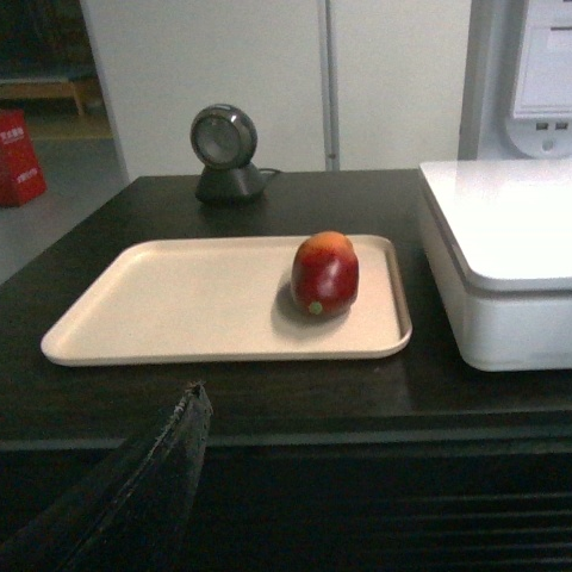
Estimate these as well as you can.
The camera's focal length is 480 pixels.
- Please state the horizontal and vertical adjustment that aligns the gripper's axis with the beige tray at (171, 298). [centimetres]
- Left 18.9cm, then down 16.8cm
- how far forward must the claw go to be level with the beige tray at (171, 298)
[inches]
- 12.8in
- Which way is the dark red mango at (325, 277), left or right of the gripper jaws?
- Left
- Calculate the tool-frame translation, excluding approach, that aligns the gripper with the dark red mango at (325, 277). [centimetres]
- Left 3.5cm, then down 12.0cm
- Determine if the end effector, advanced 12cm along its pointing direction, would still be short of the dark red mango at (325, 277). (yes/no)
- Yes
